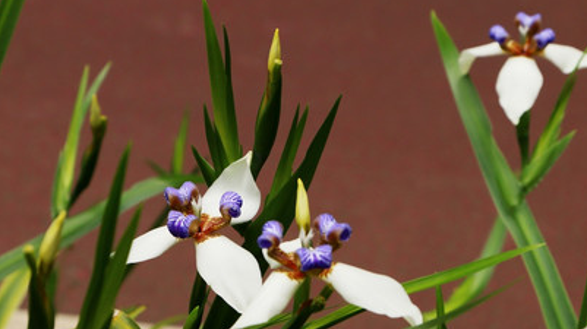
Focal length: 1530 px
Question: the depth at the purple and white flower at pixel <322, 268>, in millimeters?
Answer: About 584 mm.

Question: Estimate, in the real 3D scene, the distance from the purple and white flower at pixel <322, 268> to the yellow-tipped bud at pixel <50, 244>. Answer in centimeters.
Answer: About 10.3 cm.

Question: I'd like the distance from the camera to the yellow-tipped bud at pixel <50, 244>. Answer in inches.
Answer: About 22.2 in.

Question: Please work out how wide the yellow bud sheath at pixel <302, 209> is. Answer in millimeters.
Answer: About 5 mm.

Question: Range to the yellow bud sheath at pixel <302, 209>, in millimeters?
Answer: About 613 mm.

